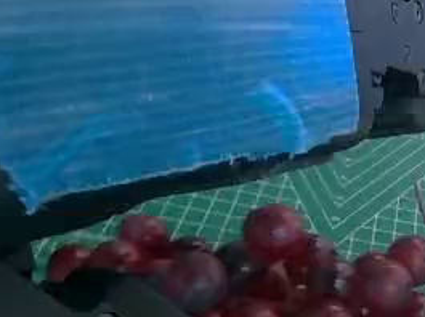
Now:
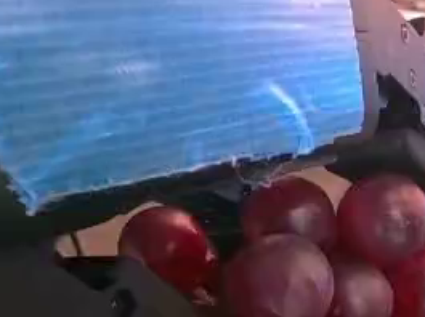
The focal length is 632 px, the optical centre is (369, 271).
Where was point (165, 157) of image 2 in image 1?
on the gripper
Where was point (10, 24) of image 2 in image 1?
on the gripper
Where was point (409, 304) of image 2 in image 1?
moved
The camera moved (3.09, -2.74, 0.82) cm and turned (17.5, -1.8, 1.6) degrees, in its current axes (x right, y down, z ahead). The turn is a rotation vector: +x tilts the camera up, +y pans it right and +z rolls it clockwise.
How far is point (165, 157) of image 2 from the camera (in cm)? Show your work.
In image 1: it moves with the camera, so can't triangulate
Estimated depth ~ 6.6 cm
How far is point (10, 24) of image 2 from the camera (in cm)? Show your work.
In image 1: it moves with the camera, so can't triangulate
Estimated depth ~ 5.4 cm
